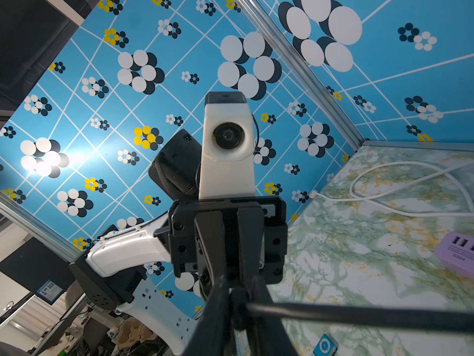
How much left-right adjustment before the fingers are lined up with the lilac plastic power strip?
0.346 m to the right
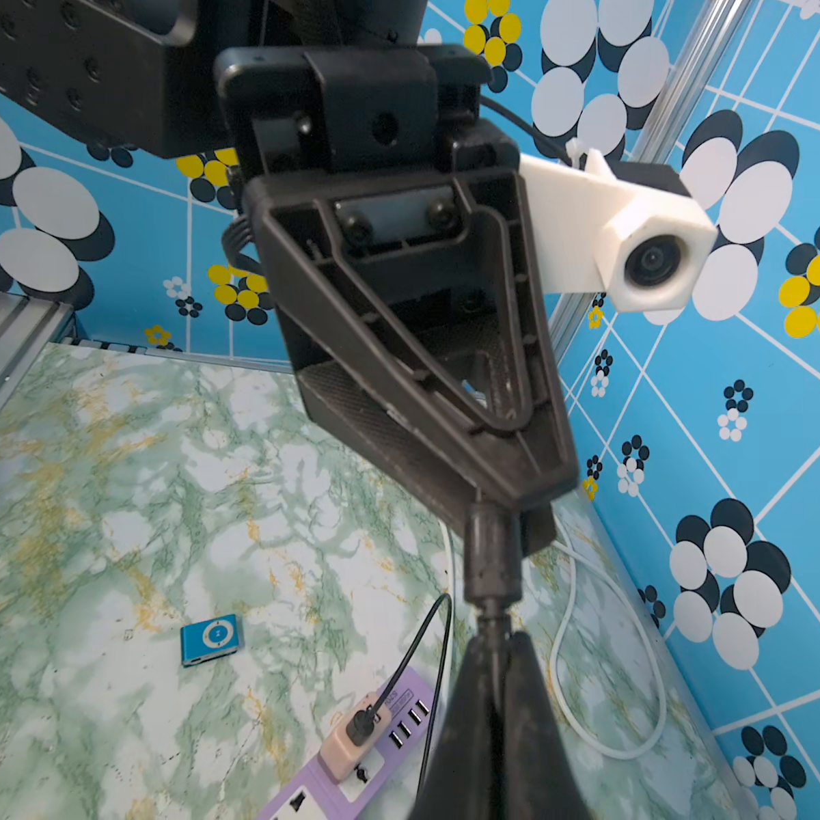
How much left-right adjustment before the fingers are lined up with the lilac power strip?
0.079 m to the left
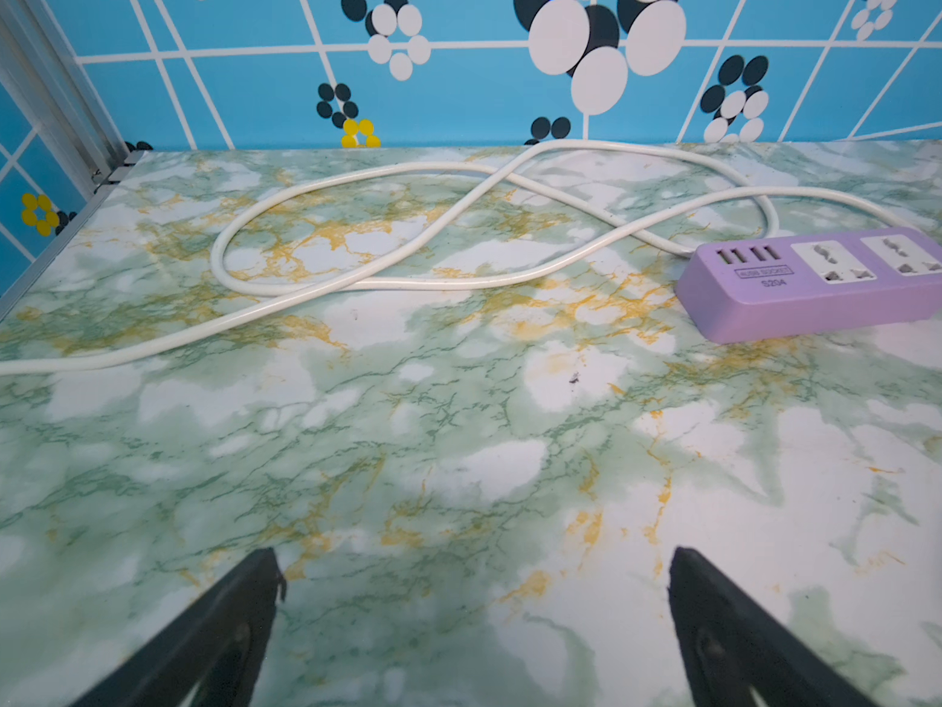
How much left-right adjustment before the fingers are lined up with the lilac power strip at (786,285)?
0.183 m to the right
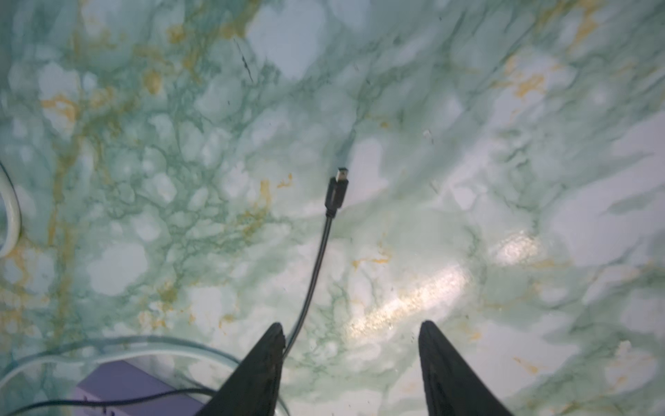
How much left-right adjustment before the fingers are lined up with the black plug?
0.005 m to the left
